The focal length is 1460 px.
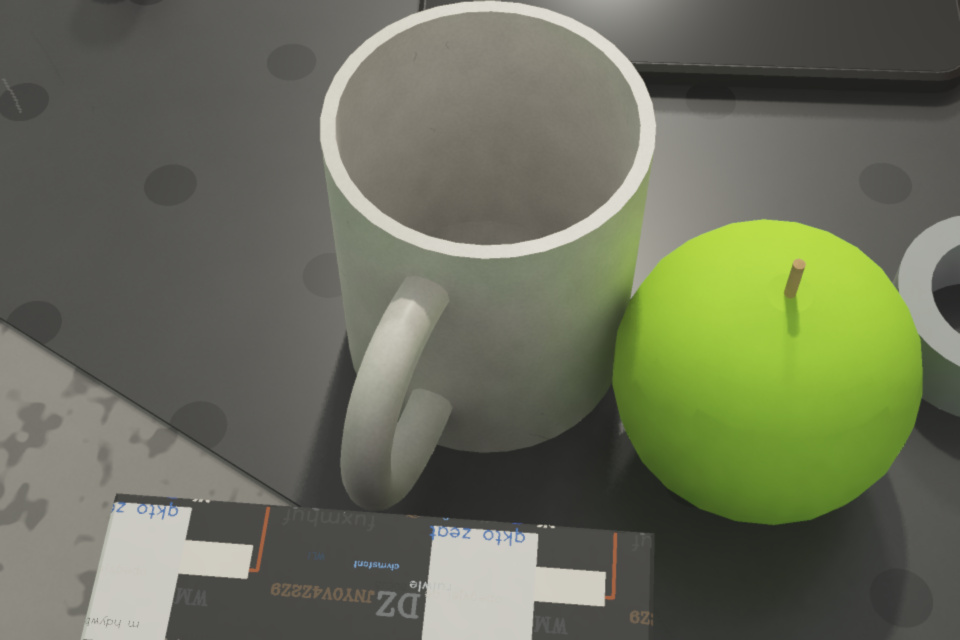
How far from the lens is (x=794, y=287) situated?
0.945 ft

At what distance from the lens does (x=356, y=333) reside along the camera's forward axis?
0.329 metres

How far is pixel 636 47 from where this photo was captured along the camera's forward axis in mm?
399

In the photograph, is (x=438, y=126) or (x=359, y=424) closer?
(x=359, y=424)

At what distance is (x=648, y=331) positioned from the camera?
30.1 centimetres

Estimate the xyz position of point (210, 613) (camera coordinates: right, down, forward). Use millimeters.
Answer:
(-46, 50, 251)

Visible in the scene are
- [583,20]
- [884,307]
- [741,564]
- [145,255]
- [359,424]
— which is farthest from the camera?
[583,20]

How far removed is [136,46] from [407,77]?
124 mm

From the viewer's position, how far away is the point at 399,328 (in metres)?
0.277

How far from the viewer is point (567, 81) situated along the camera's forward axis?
12.60 inches

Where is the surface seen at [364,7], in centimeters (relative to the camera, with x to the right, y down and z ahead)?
(-3.3, -8.9, 41.9)

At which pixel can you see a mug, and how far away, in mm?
(480, 171), 355 mm

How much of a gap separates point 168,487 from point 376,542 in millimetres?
95

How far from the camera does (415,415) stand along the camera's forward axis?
0.319 m

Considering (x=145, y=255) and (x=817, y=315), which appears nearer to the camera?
(x=817, y=315)

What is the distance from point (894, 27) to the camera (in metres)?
0.403

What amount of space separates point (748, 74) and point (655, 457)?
136 millimetres

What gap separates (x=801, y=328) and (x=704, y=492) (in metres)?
0.040
